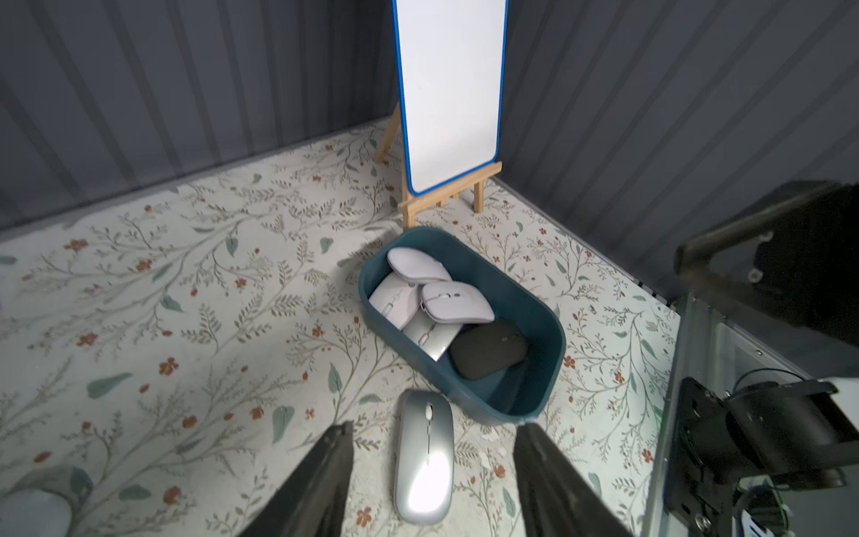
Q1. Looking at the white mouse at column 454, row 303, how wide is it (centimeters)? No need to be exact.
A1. 5

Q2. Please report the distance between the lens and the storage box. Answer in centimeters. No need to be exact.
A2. 37

